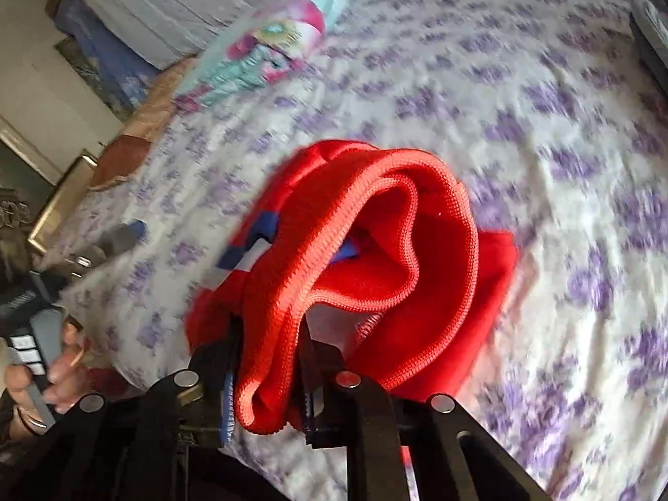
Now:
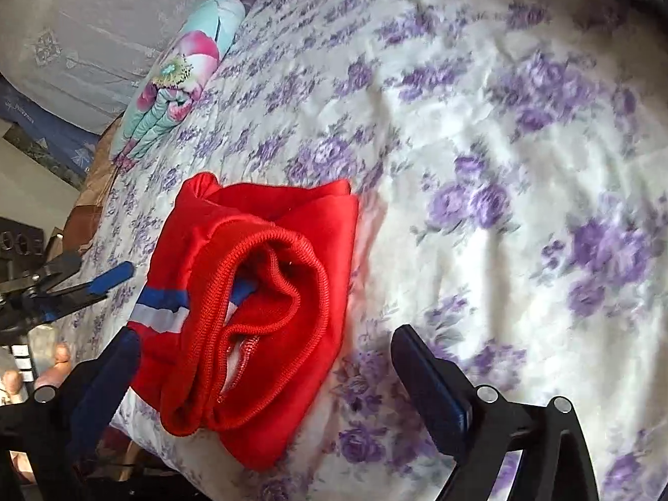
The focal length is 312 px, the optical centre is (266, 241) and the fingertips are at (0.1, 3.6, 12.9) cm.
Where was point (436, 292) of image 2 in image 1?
[563, 350]
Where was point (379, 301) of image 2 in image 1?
[525, 346]
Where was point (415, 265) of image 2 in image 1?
[552, 325]
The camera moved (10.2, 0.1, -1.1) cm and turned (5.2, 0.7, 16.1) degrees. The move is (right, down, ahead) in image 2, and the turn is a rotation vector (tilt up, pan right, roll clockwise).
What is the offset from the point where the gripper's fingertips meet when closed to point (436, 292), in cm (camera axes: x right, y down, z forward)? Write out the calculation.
Match in image 1: (563, 350)
Lens distortion: too large to triangulate
Depth by eye ≈ 11.2 cm
Right of the camera ≈ 6.9 cm
Down from the camera ≈ 2.1 cm
From the fingertips = (right, down, depth) - fingertips = (6.9, 2.1, 11.2) - (0.1, 3.6, 12.9) = (6.8, -1.5, -1.7) cm
Between the fingers? no
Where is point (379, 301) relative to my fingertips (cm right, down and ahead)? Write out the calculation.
Match in image 1: (525, 346)
Lens distortion: too large to triangulate
Depth by eye ≈ 12.9 cm
Right of the camera ≈ 5.0 cm
Down from the camera ≈ 2.7 cm
From the fingertips = (right, down, depth) - fingertips = (5.0, 2.7, 12.9) - (0.1, 3.6, 12.9) = (4.9, -0.9, 0.0) cm
Between the fingers? maybe
